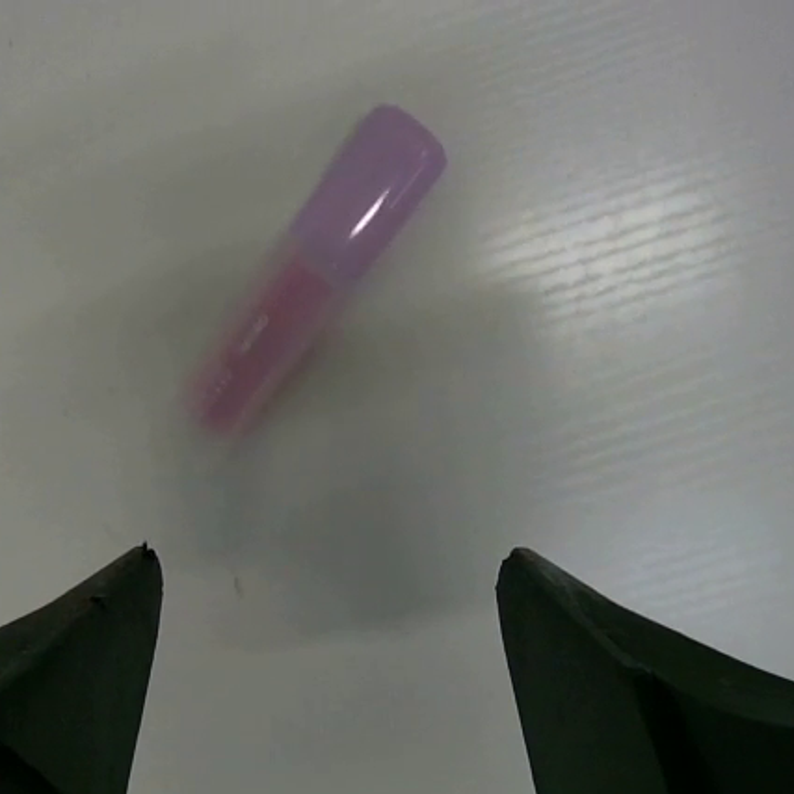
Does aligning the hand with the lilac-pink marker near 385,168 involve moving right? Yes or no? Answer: Yes.
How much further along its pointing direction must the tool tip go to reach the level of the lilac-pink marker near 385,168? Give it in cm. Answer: 9.6 cm.
